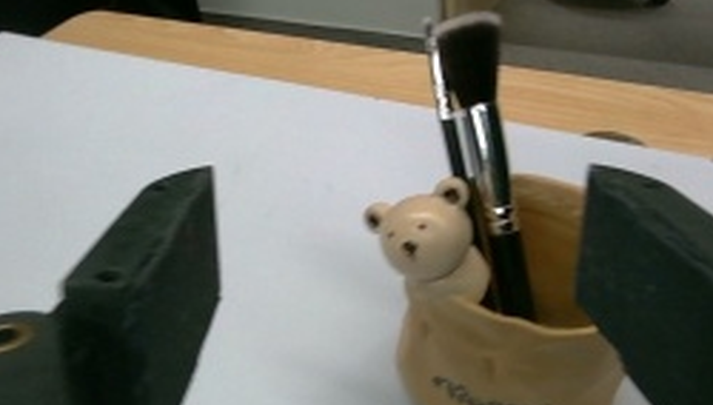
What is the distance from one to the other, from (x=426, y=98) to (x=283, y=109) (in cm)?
10.1

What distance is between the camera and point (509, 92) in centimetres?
42.7

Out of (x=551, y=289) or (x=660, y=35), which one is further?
(x=660, y=35)

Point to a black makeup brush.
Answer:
[477,152]

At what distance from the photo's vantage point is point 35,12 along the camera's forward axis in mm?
1400

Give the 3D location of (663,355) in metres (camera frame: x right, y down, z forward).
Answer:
(0.040, 0.020, 0.083)

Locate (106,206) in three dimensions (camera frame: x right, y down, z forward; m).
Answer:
(-0.147, 0.002, 0.363)

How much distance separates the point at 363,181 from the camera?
35.0 centimetres

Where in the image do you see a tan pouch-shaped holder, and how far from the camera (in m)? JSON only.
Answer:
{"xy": [509, 366], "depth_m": 0.189}

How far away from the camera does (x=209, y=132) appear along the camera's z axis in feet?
1.336

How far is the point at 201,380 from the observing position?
0.876ft

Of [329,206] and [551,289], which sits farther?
[329,206]

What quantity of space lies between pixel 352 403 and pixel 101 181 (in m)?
0.226

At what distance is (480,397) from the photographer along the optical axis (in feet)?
0.674

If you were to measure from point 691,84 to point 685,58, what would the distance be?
10.4 centimetres

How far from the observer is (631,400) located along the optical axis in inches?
9.33

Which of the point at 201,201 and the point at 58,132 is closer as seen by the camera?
the point at 201,201

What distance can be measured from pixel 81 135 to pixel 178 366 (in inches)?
15.32

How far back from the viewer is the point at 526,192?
0.738 feet
